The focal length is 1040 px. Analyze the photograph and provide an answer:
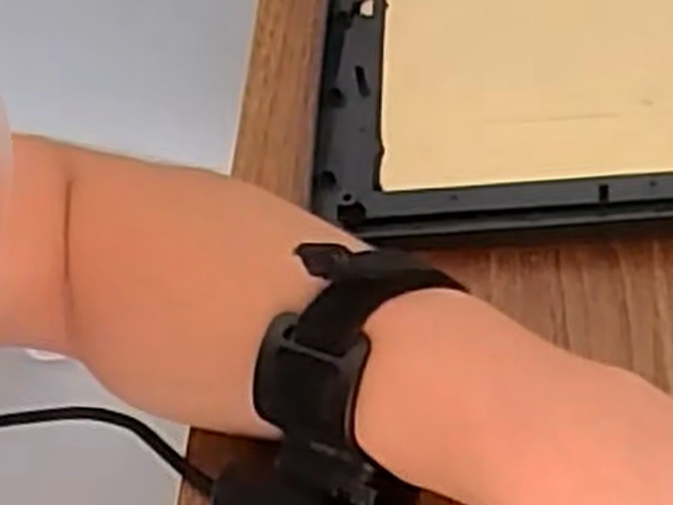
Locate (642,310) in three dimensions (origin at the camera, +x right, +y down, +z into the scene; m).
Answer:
(0.117, 0.022, 0.390)

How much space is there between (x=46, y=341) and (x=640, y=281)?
22.5 cm

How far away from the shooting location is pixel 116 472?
1083 mm

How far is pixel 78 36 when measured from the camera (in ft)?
2.559

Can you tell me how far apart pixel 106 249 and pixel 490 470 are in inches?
6.12

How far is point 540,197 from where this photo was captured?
16.29 inches

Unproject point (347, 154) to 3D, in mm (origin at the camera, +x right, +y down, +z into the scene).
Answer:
(6, -43, 449)

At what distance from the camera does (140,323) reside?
0.352 meters

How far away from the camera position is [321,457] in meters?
0.319

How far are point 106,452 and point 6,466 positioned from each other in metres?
0.093

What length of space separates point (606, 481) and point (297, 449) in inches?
4.37

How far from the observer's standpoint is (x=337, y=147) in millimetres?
454

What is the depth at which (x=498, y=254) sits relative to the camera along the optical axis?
409mm

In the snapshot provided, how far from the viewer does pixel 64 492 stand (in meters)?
1.073

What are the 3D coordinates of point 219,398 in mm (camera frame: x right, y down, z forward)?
(-37, 47, 346)

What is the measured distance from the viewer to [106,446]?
42.64 inches

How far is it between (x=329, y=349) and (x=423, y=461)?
4.2 centimetres

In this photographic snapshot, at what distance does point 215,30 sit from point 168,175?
16.87 inches
